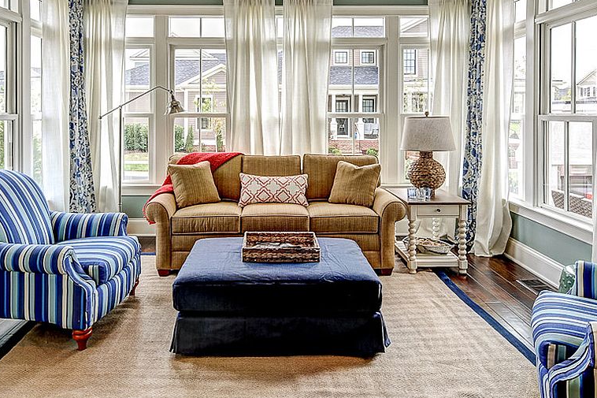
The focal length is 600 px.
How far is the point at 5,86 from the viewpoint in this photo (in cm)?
445

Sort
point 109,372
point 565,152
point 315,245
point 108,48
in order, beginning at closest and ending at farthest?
point 109,372
point 315,245
point 565,152
point 108,48

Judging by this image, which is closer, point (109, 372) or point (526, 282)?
point (109, 372)

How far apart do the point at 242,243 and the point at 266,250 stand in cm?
46

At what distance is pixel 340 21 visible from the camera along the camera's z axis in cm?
583

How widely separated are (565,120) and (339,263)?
2.26 meters

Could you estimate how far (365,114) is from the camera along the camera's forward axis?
5.96 meters

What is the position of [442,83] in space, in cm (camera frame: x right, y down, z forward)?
(136, -109, 569)

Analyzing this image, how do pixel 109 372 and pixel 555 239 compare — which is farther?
pixel 555 239

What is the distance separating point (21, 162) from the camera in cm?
460

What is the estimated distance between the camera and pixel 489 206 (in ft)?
17.2

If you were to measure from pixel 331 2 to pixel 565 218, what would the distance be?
9.40 ft

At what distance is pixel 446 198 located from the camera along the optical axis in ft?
16.3

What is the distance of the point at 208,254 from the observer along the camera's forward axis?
3457 mm

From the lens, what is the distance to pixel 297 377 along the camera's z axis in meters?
2.79

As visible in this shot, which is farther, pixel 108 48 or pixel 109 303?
pixel 108 48

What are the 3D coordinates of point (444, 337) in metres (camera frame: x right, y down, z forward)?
(0.80, 0.76, 3.35)

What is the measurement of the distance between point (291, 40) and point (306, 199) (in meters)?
1.56

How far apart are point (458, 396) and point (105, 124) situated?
424 cm

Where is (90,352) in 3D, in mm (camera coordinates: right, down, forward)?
(-1068, 786, 3069)

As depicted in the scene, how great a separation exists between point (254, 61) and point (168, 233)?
1.99 meters

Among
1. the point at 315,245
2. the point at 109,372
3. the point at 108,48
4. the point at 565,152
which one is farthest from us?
the point at 108,48

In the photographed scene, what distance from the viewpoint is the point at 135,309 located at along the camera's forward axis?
379 cm
